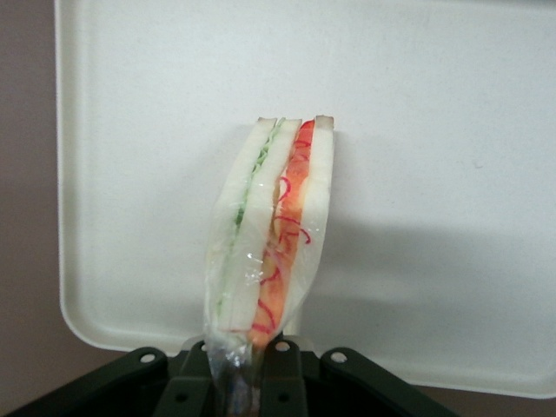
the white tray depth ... 23.6 cm
